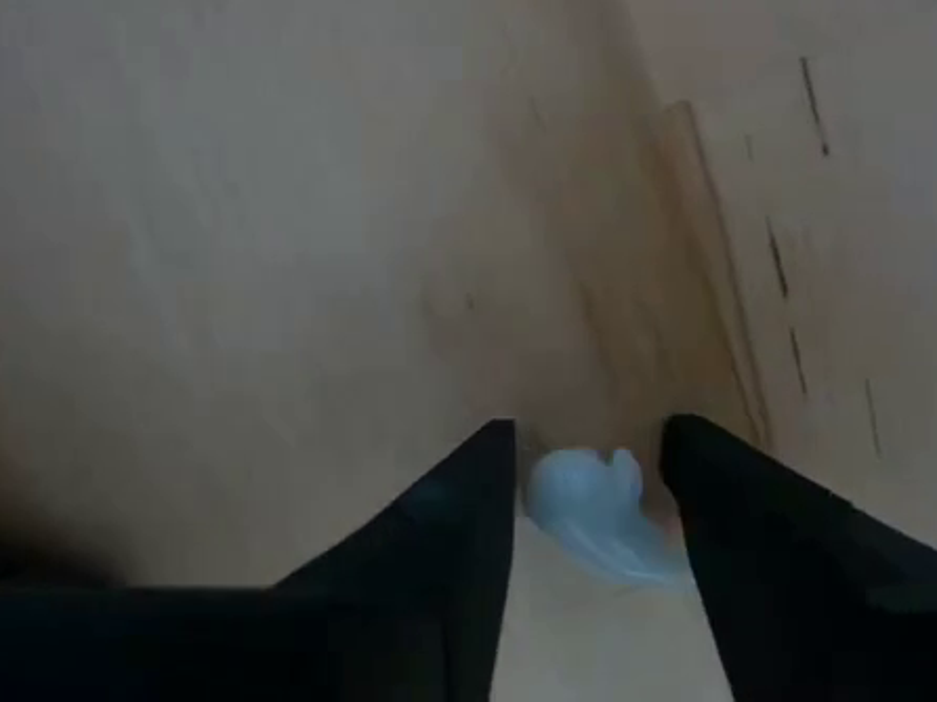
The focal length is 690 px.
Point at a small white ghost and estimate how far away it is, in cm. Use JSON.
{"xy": [591, 511], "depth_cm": 9.3}
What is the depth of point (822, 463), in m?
0.096
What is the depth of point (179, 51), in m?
0.088
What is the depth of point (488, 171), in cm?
8.9
